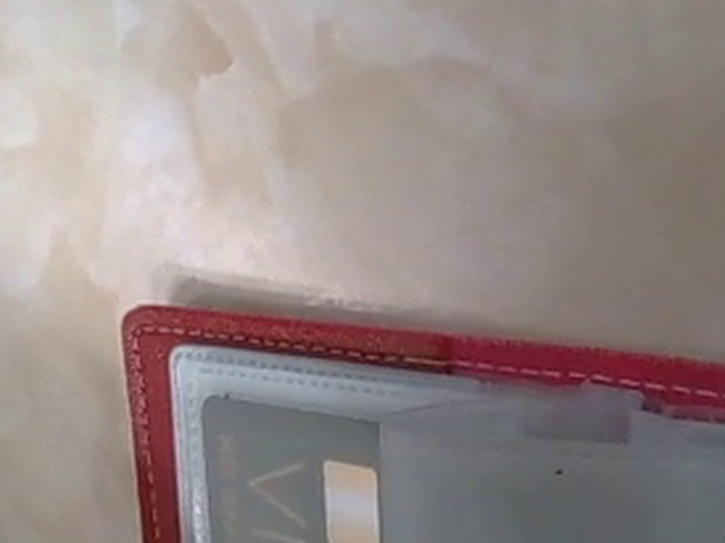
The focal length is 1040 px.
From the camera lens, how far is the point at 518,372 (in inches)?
4.52

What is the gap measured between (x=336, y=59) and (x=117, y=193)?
5.1cm

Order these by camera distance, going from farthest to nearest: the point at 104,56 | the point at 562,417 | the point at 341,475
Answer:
the point at 104,56, the point at 341,475, the point at 562,417

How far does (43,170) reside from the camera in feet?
0.582

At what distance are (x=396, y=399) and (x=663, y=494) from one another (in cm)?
3.7

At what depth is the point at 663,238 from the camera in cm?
10.3

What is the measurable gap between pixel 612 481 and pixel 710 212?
0.091 feet

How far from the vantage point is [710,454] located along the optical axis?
3.66 inches

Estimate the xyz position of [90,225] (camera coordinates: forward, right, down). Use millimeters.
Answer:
(170, -43, -7)

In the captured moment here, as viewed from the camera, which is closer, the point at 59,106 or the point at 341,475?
the point at 341,475

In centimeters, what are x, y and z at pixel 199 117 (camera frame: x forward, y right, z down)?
(14.9, -2.3, -2.2)

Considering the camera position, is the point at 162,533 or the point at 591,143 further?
the point at 162,533

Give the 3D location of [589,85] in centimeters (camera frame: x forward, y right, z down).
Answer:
(10.7, 2.3, -1.9)

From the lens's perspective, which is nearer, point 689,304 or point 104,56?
point 689,304

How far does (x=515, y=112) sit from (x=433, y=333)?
0.028 m

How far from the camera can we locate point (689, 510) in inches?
3.69

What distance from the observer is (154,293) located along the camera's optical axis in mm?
161

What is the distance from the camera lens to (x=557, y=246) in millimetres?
111

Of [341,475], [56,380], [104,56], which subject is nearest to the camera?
[341,475]

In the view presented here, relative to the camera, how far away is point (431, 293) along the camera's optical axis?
124 millimetres

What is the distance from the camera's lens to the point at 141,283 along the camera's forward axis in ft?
0.535

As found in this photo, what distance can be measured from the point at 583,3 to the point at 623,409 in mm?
41

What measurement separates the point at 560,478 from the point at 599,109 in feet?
0.124
